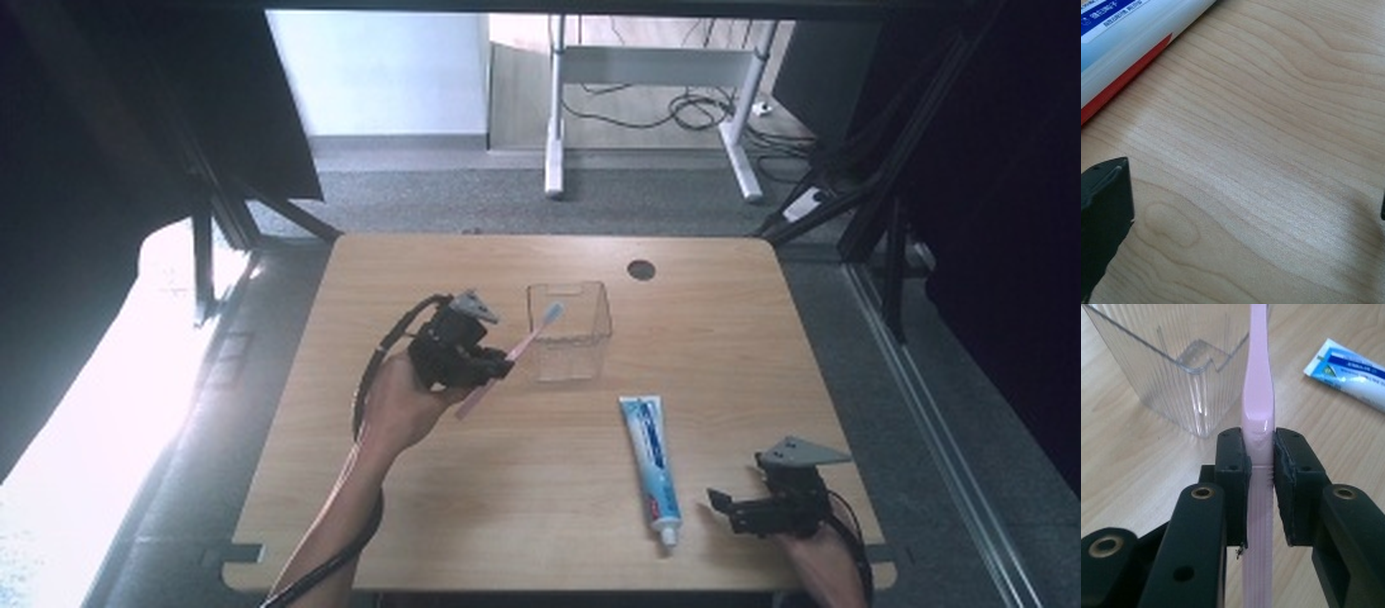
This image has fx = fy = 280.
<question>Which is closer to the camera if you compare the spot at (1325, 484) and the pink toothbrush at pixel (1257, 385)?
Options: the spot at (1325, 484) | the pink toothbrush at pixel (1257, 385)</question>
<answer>the spot at (1325, 484)</answer>
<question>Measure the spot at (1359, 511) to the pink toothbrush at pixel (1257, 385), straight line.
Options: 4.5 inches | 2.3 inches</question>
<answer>2.3 inches</answer>
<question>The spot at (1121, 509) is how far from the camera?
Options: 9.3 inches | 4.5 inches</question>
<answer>9.3 inches</answer>
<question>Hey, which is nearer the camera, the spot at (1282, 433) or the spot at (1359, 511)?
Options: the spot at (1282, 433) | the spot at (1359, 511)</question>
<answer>the spot at (1359, 511)</answer>
